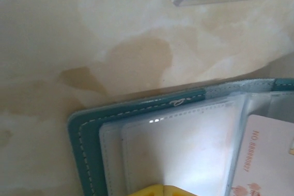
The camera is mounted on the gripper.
Q1. Please find the distance between the pale credit card seen at (274, 171) and the gripper's fingertips. Use cm. A rough figure will do.
A1. 5 centimeters

